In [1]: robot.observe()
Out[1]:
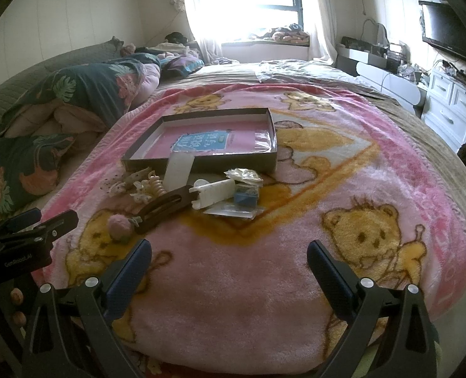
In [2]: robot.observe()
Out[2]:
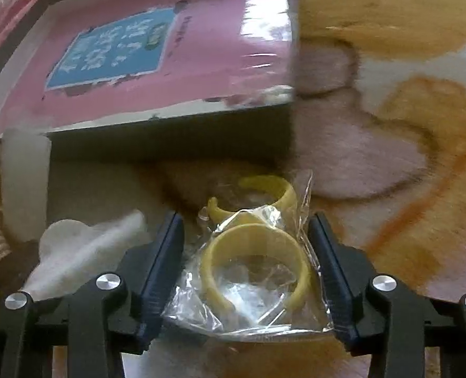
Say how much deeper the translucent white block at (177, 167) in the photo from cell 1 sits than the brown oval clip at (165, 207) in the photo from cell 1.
around 4.3cm
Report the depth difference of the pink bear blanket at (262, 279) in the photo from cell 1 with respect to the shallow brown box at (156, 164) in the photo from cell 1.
around -14.1cm
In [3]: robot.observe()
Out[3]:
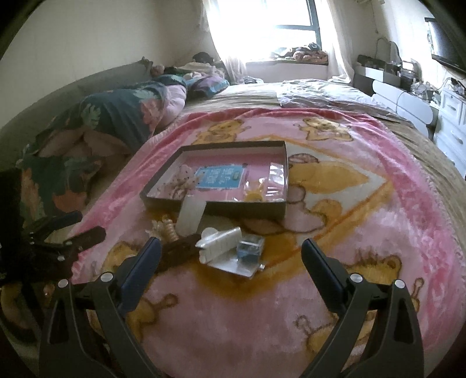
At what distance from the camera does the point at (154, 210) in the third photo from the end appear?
around 25.2cm
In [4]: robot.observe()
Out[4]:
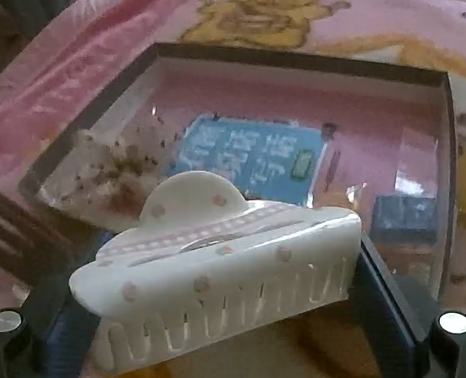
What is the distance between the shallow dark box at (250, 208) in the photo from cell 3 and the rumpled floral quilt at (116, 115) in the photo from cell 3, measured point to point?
around 55.9cm
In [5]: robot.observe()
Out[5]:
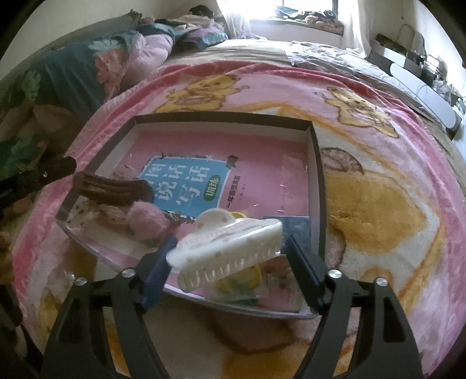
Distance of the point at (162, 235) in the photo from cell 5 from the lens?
around 16.1cm
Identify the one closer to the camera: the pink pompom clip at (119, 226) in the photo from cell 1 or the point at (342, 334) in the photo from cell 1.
the point at (342, 334) in the photo from cell 1
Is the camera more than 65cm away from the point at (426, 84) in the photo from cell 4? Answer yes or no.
no
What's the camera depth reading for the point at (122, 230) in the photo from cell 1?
around 22.3cm
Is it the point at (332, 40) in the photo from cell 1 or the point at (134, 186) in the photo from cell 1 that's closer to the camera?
the point at (134, 186) in the photo from cell 1
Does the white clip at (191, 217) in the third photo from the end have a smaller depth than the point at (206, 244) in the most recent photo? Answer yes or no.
no
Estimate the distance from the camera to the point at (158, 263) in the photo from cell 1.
around 20.3cm
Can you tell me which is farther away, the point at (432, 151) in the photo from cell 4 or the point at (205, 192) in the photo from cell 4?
the point at (432, 151) in the photo from cell 4
